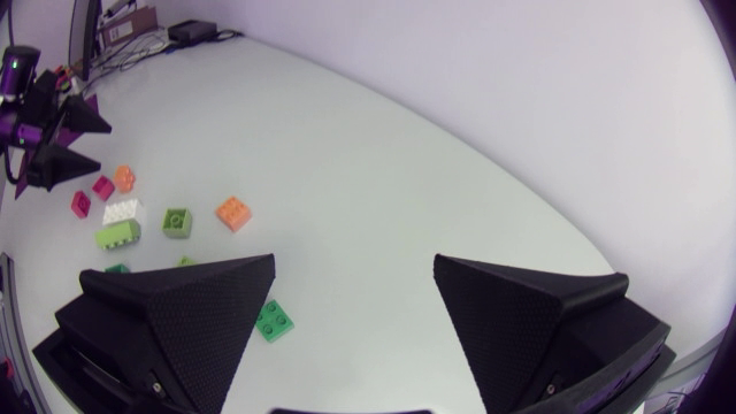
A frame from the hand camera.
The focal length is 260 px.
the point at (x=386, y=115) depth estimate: 493 millimeters
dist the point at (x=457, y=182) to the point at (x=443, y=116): 174 millimeters
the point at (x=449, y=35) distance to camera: 392 millimeters
